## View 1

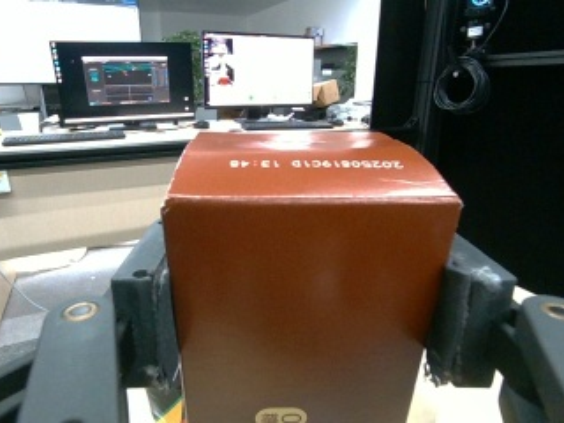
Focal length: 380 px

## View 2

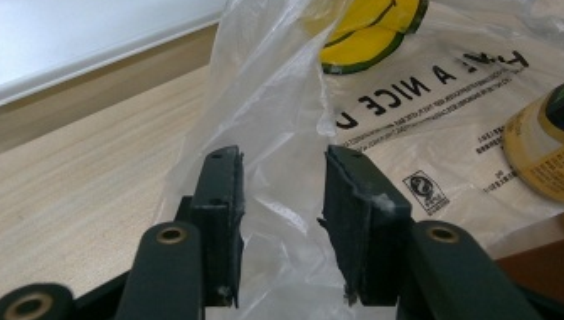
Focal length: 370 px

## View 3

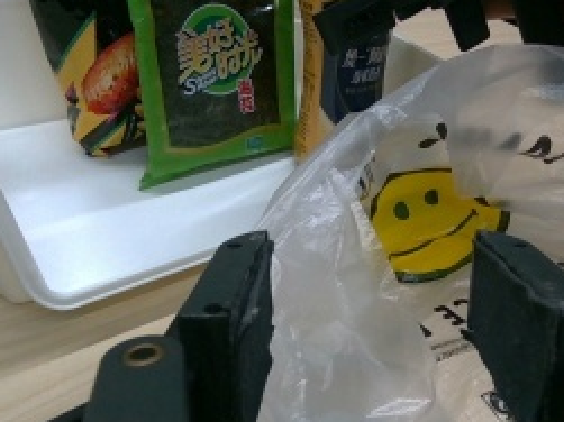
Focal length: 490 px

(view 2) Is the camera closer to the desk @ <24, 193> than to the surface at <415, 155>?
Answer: Yes.
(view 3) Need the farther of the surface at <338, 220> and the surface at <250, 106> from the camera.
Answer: The surface at <250, 106> sits farther back.
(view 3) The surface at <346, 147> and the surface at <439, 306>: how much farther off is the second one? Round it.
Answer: About 0.1m further away.
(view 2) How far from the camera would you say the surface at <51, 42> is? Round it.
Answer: Its depth is about 0.2m.
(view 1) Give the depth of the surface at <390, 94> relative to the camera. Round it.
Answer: About 1.4m.
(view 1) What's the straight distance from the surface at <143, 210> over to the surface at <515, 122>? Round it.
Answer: Somewhere around 1.3m.
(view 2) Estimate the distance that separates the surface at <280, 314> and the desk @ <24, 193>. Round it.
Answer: Roughly 0.1m in a straight line.
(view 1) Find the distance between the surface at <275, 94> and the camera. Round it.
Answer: 2.0m from the camera.
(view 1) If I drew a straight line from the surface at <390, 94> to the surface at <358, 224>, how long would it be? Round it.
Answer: About 1.5m, straight-line.
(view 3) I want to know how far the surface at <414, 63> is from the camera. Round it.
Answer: Depth: 0.3m.
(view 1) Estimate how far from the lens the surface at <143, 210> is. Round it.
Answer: The depth is 1.5m.
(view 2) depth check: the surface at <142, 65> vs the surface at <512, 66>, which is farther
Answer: The surface at <512, 66> is deeper.
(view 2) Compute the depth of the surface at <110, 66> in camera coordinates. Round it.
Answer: The surface at <110, 66> sits about 0.2m away.
